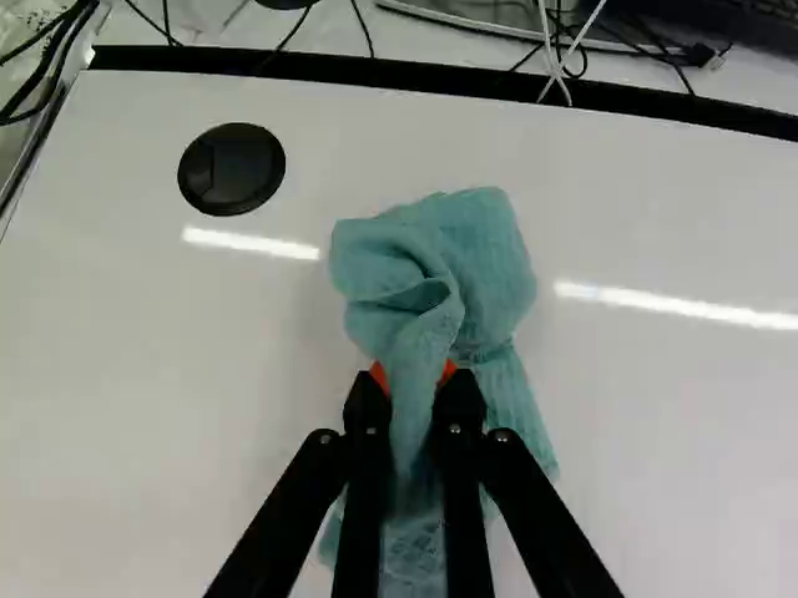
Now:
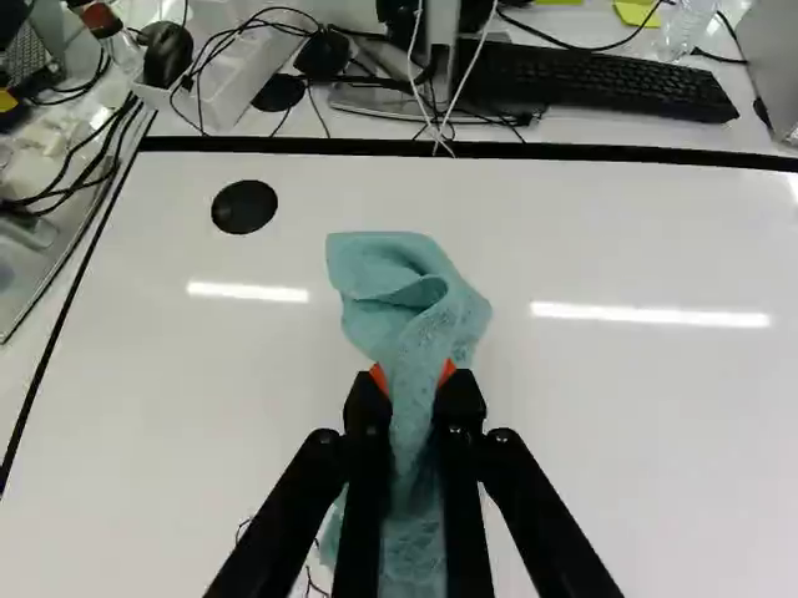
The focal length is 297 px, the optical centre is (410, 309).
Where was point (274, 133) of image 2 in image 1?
[284, 46]
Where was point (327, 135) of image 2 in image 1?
[369, 51]
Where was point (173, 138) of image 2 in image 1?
[133, 50]
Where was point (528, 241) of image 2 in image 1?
[694, 269]
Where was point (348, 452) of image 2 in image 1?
on the gripper
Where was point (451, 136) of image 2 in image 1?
[580, 70]
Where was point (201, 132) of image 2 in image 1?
[168, 38]
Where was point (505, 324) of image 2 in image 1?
[651, 418]
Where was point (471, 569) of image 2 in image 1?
on the gripper
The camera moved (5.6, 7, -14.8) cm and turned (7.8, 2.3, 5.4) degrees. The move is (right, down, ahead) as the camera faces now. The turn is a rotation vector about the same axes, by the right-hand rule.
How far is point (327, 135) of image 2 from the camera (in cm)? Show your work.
Same point in image 1: (369, 51)
Lens distortion: small
With the camera's turn undone = (369, 51) rotated by (-7.8, -2.3, -5.4) degrees = (341, 118)
Shift in y = 118 - 135 = -17 px
Pixels from centre = 118 - 309 = -191 px
Depth = (focal length * move down - pixels from centre * move ahead) / shift = (297 * 7 - (-191) * (-14.8)) / (-17) = (2079 - 2826.8) / (-17) = -747.8 / (-17) = 44.0 cm
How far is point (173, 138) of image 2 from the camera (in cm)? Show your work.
Same point in image 1: (133, 50)
Lens distortion: too large to triangulate
Estimated depth ~ 44.4 cm
